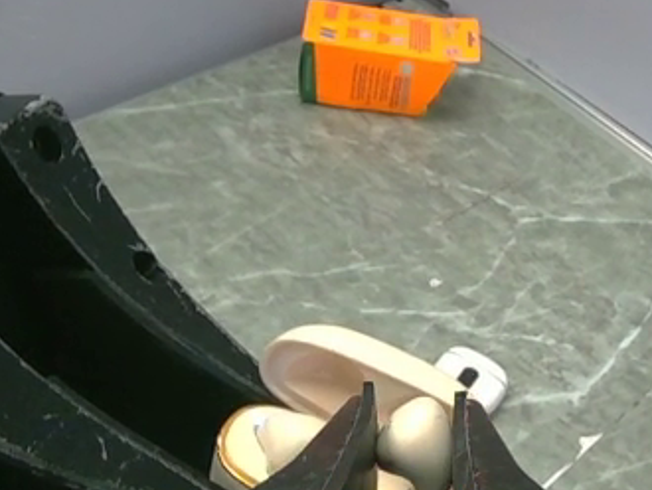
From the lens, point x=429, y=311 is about sixty-one centimetres away.
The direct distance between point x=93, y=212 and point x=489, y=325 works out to forty-seven centimetres.
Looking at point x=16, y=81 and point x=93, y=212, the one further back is point x=16, y=81.
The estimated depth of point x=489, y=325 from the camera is sixty centimetres.
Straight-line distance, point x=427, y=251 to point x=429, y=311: six centimetres.
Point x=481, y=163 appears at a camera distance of seventy-three centimetres.
